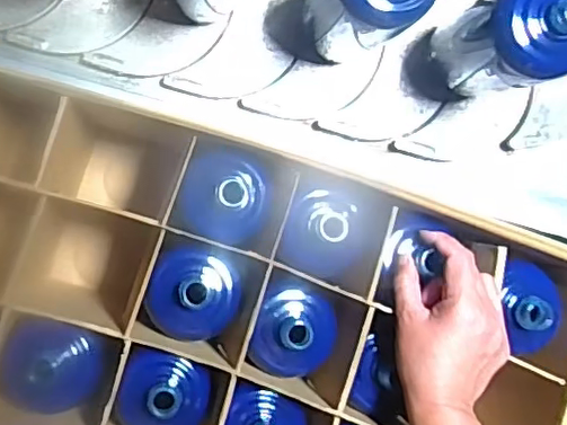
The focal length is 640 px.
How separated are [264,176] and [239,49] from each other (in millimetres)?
136

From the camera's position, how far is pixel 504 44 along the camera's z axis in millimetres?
495

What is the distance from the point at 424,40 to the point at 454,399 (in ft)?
1.08

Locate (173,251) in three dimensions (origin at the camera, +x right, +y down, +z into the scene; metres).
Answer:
(-0.097, 0.033, 0.548)

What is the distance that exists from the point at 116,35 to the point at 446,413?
0.42 metres

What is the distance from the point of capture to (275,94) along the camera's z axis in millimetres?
614

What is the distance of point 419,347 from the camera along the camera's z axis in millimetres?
508

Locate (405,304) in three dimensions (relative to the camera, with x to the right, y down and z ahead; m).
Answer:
(0.091, 0.070, 0.522)

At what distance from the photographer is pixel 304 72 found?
2.029 ft

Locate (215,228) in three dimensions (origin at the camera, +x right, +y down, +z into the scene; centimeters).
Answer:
(-6.2, 1.3, 56.6)

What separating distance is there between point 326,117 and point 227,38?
123 mm

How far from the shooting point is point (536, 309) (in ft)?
1.87

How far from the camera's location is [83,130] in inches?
25.40

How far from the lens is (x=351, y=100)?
2.064ft

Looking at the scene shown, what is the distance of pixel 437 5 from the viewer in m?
0.64

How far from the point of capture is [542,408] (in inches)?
23.02
